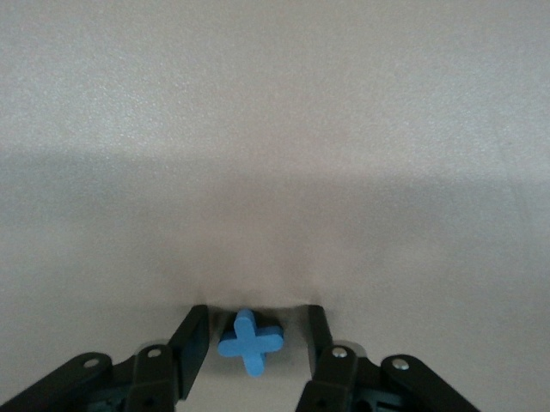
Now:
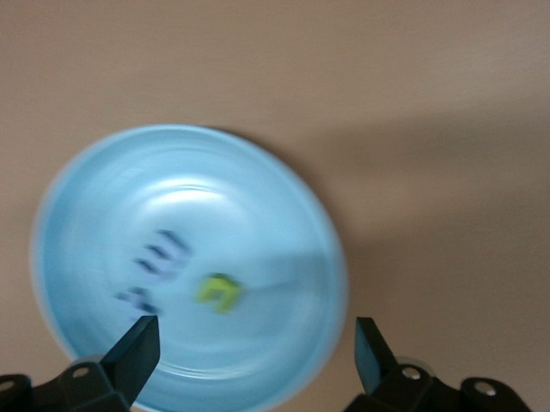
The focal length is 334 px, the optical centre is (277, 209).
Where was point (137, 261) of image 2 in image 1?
out of view
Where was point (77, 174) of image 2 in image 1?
out of view
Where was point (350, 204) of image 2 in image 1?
out of view
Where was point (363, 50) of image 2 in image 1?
out of view
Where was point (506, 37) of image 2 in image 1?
out of view
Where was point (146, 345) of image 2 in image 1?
on the gripper
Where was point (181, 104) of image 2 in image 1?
out of view
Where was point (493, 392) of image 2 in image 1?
on the gripper
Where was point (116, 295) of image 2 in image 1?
out of view
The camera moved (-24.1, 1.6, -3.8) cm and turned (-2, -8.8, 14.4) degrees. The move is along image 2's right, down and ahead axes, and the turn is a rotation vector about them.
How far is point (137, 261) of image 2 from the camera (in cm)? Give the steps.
Same point in image 1: out of view, so can't triangulate
Depth by eye ≈ 22.9 cm
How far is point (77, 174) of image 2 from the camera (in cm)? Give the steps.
Same point in image 1: out of view, so can't triangulate
Depth by eye ≈ 20.5 cm
